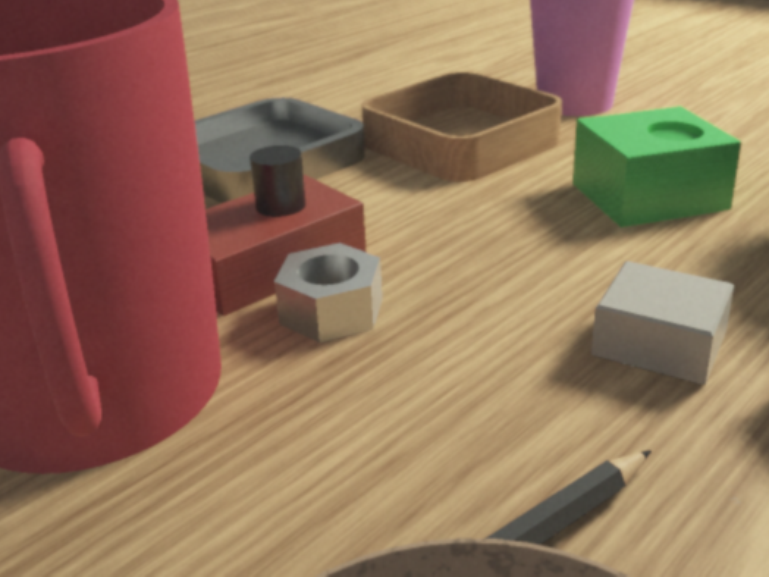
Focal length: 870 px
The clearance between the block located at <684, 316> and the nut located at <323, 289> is 3.3 inches.
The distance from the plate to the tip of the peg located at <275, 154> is 1.0 inches.
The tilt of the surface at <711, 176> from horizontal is 90°.
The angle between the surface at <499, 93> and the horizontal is 90°.
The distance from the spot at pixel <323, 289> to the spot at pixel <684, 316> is 5.2 inches.
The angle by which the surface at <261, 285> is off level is 90°.
